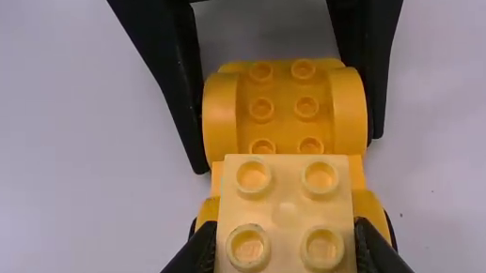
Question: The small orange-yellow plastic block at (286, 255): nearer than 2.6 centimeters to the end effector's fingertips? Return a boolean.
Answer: True

